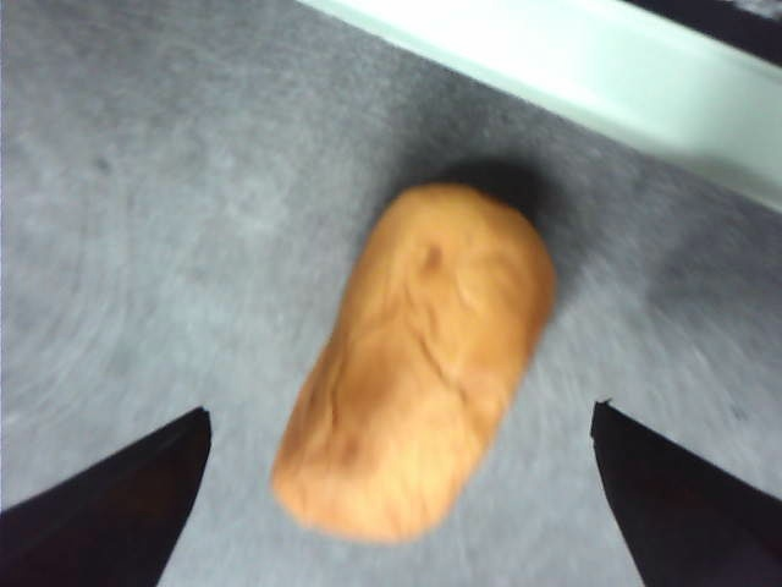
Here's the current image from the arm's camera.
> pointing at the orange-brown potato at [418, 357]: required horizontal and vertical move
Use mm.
3 mm right / 17 mm up
